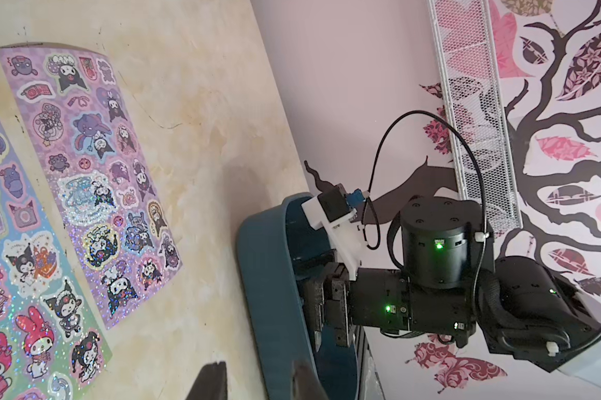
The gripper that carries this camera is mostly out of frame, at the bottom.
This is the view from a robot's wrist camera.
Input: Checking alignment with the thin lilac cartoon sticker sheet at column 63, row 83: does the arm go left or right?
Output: Confirmed: left.
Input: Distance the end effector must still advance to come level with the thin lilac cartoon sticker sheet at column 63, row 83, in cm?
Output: 16.9 cm.
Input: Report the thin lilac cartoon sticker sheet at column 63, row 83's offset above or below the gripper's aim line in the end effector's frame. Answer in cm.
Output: Go 4.2 cm up.
